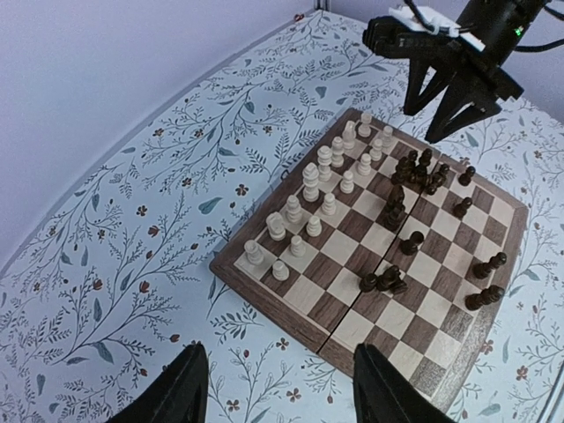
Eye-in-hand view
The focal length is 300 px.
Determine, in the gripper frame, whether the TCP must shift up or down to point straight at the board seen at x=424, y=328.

Move the gripper down.

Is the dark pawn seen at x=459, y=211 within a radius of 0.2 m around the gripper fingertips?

No.

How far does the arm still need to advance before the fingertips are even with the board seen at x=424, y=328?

Close to 0.115 m.

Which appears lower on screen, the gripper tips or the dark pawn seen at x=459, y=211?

In the photo, the gripper tips appear lower than the dark pawn seen at x=459, y=211.

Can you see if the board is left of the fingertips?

No.

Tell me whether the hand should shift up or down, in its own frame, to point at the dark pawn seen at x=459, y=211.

Shift down.

